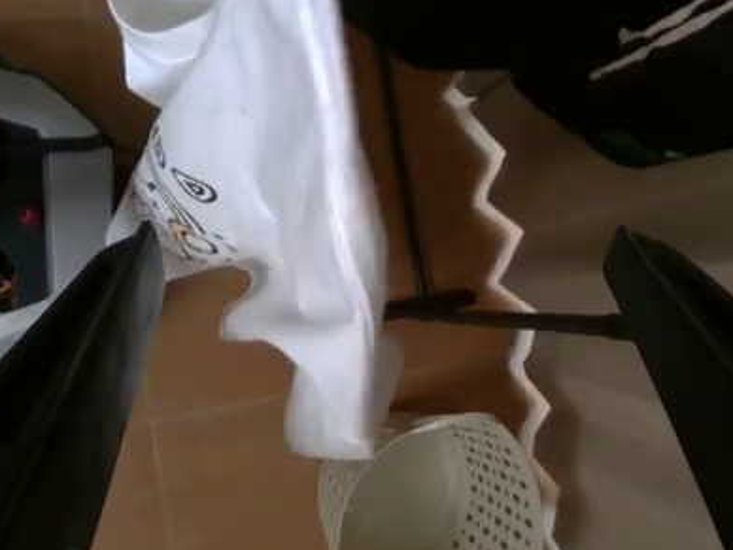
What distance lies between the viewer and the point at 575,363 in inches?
45.71

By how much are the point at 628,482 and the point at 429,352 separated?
45.4cm

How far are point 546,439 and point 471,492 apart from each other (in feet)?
0.617

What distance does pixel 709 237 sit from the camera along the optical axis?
838 mm

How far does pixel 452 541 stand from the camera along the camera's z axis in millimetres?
1228

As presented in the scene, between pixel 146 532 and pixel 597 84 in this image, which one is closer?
pixel 597 84

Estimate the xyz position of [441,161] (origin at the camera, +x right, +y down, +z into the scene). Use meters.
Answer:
(0.162, -0.245, 1.335)

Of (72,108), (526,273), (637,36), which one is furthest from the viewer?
(526,273)

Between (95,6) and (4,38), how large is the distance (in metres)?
0.169

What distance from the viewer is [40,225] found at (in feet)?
3.046

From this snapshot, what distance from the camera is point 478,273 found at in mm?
1349

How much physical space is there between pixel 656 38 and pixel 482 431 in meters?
0.749

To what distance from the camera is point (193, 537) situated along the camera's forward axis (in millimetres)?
1204

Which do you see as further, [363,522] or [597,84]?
[363,522]

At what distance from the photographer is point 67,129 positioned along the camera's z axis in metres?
0.929

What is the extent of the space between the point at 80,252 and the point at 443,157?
76.6cm

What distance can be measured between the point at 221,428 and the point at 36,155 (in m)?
0.621

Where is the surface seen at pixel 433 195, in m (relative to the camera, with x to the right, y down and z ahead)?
(0.145, -0.170, 1.329)

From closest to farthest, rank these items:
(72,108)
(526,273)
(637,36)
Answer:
(637,36) < (72,108) < (526,273)

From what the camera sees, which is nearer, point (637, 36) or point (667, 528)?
point (637, 36)

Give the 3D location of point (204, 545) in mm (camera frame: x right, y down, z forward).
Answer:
(-325, 545, 1210)

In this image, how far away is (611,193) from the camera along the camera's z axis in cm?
102.2

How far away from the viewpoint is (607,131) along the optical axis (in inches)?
26.90
